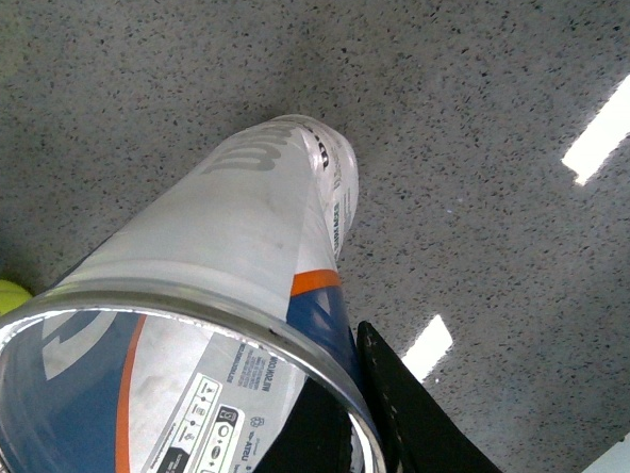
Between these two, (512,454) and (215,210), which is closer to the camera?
(215,210)

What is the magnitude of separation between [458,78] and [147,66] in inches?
7.14

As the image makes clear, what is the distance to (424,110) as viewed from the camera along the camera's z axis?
0.818 ft

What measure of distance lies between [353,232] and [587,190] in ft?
0.468

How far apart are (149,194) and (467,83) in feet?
0.681

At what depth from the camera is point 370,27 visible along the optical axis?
0.237 meters

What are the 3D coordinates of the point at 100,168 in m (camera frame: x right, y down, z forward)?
(-0.141, -0.044, 0.277)

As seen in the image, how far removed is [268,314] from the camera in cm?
6.6

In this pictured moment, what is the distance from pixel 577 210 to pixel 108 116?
29.7 cm

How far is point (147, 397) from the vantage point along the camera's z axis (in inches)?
4.44

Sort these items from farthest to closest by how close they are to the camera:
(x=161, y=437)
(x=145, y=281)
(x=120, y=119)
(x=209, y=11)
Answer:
(x=120, y=119), (x=209, y=11), (x=161, y=437), (x=145, y=281)

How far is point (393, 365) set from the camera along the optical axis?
7.8 centimetres

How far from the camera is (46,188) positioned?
0.285 meters

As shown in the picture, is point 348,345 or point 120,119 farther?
point 120,119

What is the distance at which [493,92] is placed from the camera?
243 mm

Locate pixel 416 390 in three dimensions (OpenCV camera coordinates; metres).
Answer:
(0.018, 0.027, 0.073)

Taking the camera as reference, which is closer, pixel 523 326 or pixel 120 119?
pixel 120 119

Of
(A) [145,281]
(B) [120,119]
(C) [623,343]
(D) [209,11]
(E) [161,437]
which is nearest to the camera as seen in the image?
(A) [145,281]

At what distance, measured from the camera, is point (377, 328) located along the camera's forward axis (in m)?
0.300

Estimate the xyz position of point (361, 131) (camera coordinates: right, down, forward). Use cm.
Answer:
(2.8, -6.2, 25.6)

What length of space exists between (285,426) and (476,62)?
0.235 m

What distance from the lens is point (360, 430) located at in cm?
7.1

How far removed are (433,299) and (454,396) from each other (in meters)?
0.084
